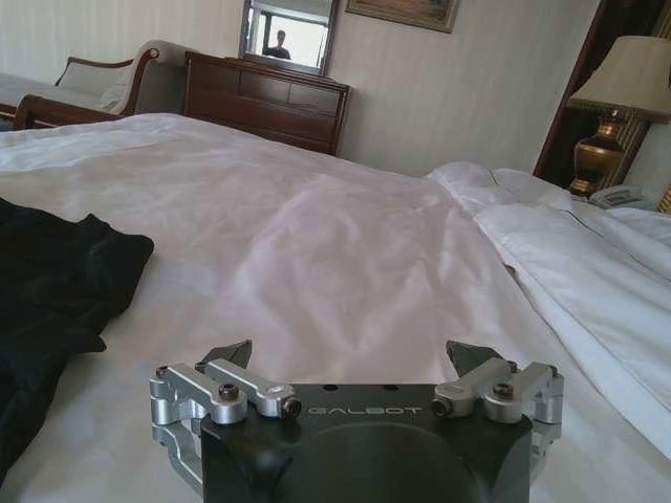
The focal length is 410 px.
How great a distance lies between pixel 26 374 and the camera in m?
0.257

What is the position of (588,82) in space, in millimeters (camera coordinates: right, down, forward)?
(1227, -820, 1934)

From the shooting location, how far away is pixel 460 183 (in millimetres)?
1213

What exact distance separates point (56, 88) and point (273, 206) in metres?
3.415

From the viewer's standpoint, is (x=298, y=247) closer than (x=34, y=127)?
Yes

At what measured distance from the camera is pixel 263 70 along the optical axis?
2797mm

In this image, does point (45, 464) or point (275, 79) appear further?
point (275, 79)

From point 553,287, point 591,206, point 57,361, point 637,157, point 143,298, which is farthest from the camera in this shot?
point 637,157

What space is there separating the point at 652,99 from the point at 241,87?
2.340 metres

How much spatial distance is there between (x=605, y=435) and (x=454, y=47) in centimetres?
326.0

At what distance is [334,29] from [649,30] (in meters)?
2.091

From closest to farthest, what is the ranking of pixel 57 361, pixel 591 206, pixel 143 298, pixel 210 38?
1. pixel 57 361
2. pixel 143 298
3. pixel 591 206
4. pixel 210 38

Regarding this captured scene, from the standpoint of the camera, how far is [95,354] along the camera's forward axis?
1.086ft

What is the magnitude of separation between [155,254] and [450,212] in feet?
2.243

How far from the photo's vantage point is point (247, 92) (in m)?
2.854

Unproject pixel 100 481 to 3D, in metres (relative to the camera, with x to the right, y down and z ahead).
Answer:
(-0.133, 0.131, 0.234)

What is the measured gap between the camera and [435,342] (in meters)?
0.437

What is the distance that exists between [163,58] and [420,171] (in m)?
2.058

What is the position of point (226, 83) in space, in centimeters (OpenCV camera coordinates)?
(-72.4, -119.4, 285.0)

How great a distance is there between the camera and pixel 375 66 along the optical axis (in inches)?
123.99

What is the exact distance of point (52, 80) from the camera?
3477mm

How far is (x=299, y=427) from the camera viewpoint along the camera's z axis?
0.120m
